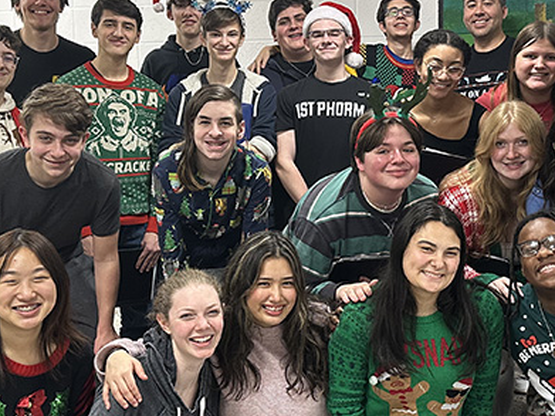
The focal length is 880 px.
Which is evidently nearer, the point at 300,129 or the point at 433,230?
the point at 433,230

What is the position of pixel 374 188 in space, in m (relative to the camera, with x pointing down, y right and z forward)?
(-0.06, 0.29, 2.65)

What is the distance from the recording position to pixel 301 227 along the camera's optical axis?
273 cm

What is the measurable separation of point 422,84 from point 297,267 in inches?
36.2

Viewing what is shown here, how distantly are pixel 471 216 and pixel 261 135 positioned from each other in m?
1.00

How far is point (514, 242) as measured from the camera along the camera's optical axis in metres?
2.46

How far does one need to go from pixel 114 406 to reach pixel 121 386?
57 millimetres

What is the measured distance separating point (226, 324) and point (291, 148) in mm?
1052

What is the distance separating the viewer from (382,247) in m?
2.70

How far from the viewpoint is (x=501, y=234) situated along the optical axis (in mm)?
2682

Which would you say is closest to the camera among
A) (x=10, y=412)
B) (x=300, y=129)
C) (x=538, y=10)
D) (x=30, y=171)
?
(x=10, y=412)

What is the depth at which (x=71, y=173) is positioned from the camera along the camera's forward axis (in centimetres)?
272

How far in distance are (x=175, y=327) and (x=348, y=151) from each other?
1.21m

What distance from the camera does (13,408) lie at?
7.23ft

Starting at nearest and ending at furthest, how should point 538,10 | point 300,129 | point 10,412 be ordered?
point 10,412, point 300,129, point 538,10

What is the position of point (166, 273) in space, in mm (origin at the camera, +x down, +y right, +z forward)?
(217, -366, 2980)

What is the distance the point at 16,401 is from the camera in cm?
221

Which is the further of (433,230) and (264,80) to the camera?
(264,80)

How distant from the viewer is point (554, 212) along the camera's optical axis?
242 cm

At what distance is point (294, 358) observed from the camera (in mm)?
2495

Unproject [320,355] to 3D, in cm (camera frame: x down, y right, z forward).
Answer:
(42, 12, 251)

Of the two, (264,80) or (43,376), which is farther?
(264,80)

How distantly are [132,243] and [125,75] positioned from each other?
63 cm
